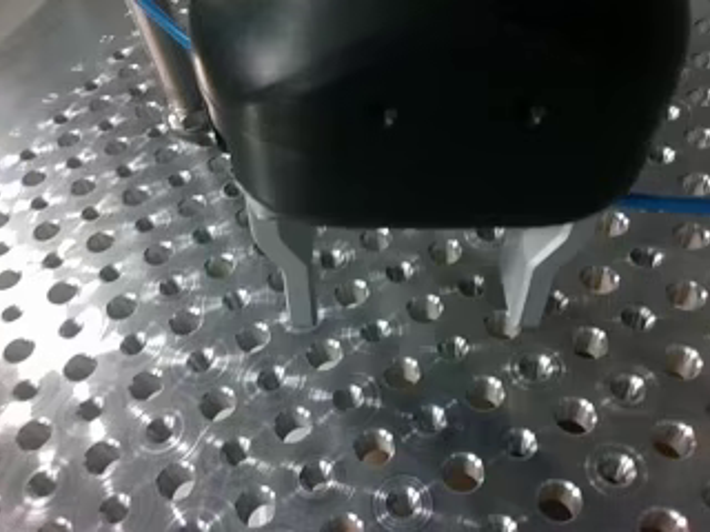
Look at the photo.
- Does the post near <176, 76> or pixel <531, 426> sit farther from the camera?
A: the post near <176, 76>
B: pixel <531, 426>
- A: the post near <176, 76>
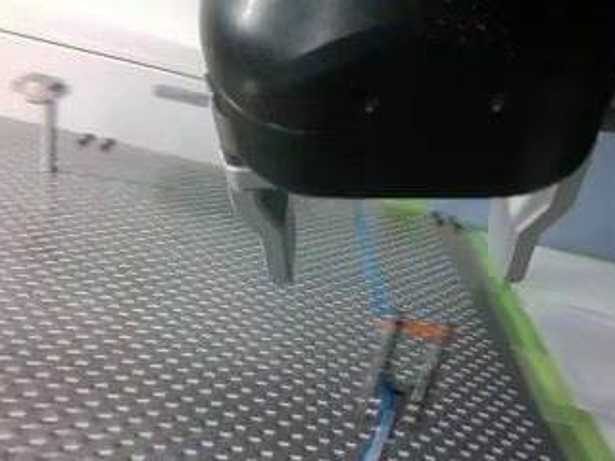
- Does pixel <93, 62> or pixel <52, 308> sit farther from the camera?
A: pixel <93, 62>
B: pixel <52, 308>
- A: pixel <93, 62>
